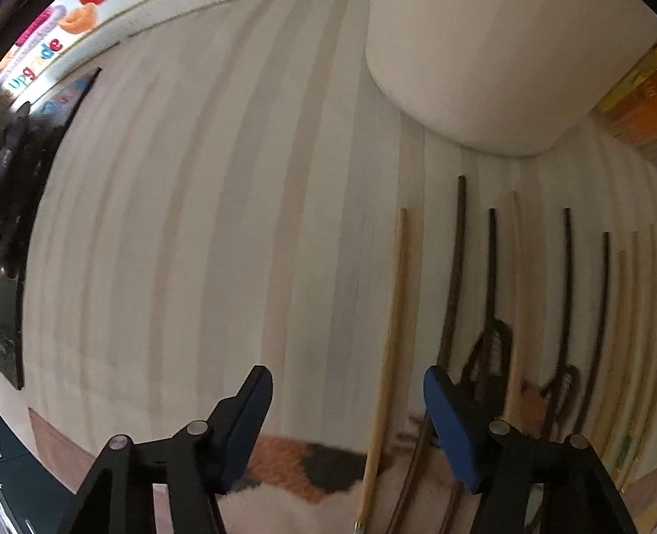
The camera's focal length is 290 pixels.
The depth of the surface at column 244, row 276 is 13.3 centimeters.
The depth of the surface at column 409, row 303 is 12.7 centimeters.
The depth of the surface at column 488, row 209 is 13.2 centimeters.
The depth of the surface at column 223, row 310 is 13.1 centimeters.
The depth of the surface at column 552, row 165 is 13.3 centimeters.
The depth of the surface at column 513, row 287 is 12.5 centimeters.
